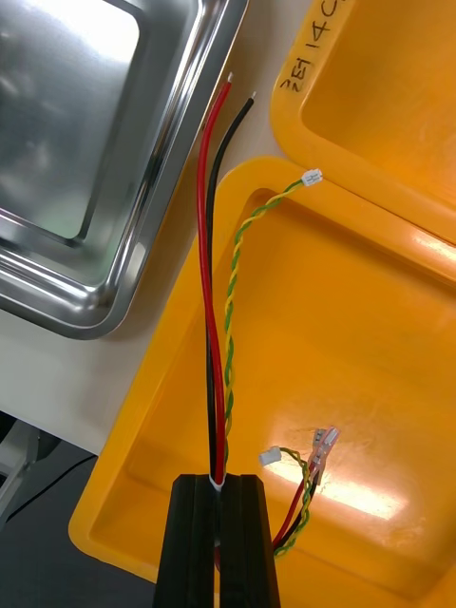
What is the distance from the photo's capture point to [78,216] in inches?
10.27

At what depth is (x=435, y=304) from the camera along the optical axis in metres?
0.256

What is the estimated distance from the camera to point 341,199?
17.8 cm

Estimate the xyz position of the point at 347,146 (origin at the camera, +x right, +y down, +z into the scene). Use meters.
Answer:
(0.078, -0.097, 0.229)

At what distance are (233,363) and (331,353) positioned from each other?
0.073 meters

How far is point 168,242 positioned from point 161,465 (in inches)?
7.75

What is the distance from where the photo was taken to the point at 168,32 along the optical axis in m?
0.217

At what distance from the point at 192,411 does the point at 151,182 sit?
0.179 metres

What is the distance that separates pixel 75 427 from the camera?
0.327 meters

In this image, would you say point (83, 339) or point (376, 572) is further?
point (376, 572)

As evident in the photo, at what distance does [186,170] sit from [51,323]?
0.456 ft

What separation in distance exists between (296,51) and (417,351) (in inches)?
8.30

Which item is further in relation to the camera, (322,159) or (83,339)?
(83,339)

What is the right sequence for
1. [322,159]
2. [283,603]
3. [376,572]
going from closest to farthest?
1. [322,159]
2. [283,603]
3. [376,572]

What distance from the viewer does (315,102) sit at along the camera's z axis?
223 millimetres

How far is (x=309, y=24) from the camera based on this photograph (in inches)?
6.09

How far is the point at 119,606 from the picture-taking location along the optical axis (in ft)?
4.553

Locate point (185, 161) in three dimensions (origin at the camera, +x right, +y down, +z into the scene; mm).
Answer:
(-20, -83, 219)

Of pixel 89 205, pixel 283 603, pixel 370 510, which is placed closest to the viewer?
pixel 89 205

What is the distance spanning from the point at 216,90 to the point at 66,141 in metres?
0.105

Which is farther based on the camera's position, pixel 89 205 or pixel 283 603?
pixel 283 603

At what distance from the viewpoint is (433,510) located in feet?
1.035

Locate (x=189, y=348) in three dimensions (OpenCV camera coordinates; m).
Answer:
(-0.023, 0.034, 0.287)
